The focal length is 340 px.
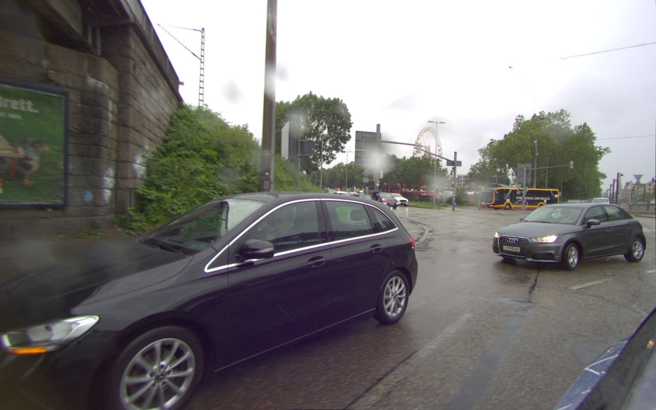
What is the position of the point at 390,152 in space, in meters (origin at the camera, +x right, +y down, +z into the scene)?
(14.46, -10.13, 73.67)

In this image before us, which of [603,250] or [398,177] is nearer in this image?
[603,250]

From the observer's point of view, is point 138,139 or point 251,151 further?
point 251,151

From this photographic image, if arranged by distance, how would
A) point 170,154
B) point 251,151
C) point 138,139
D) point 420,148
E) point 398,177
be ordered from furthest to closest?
point 398,177 → point 420,148 → point 251,151 → point 170,154 → point 138,139

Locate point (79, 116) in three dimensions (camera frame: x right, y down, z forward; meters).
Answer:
(-6.25, -2.08, 8.66)

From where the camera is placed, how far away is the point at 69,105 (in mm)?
8522

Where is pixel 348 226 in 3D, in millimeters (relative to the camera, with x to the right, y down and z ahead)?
(319, 308, 4372)

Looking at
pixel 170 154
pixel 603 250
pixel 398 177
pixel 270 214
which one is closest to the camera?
pixel 270 214

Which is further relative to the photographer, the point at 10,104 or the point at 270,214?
the point at 10,104

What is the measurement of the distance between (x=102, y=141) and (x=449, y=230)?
13.5 m

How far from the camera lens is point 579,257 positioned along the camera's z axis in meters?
7.37

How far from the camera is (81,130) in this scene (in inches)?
345

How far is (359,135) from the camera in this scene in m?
25.0

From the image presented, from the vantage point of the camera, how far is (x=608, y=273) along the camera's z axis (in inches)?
267

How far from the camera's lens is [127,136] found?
10.3 metres

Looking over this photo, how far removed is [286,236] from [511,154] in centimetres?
6615

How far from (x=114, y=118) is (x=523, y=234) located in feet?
36.8

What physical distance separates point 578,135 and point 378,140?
5161cm

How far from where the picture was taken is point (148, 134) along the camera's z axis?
12.5m

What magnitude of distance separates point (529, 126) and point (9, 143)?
232 feet

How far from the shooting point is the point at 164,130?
49.7 ft

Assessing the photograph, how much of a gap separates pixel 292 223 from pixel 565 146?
76310 mm

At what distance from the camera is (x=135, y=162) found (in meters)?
11.0
